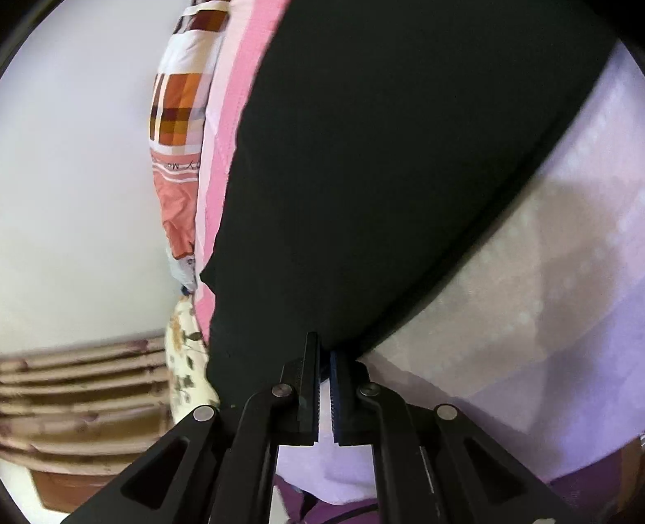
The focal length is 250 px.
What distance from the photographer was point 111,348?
95.4cm

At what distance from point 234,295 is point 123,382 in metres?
1.26

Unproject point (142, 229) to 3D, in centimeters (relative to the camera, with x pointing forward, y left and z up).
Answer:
(70.8, 62.1, 12.2)

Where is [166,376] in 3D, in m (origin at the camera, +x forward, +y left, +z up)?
(1.018, 0.803, -0.573)

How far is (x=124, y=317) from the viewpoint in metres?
0.95

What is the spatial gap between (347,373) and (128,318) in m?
1.34

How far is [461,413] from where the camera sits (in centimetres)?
5.8

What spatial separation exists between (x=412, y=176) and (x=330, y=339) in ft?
0.26

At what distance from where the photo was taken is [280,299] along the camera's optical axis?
164mm

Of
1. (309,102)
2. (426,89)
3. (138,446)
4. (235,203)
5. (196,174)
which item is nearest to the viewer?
(426,89)

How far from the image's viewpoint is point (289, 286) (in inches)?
5.94

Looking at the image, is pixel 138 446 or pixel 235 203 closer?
pixel 235 203

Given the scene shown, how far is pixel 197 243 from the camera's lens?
0.62m

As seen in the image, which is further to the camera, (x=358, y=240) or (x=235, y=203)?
(x=235, y=203)

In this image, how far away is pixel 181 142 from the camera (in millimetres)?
446

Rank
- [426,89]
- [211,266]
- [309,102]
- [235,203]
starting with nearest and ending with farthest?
[426,89] < [309,102] < [235,203] < [211,266]

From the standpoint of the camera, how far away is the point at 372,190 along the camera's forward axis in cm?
9.1

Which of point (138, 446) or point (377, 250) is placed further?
point (138, 446)

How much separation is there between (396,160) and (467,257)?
0.04m

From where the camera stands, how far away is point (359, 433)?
60mm

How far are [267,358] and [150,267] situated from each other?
91.5cm

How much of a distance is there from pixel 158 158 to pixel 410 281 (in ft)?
2.05

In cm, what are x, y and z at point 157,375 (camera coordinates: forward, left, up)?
(99.8, 84.8, -57.0)
